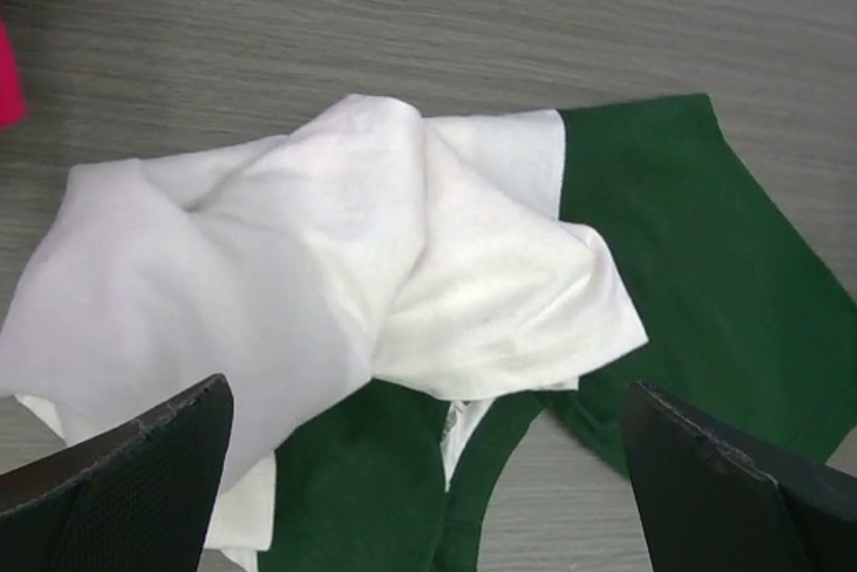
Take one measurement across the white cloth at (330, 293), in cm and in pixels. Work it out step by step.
Real size ≈ 27.1 cm
Edges: (33, 412), (557, 204)
Apparent size = √((557 − 33)² + (412 − 204)²) = 564 px
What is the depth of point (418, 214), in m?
0.288
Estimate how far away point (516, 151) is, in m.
0.342
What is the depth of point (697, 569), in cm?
11.0
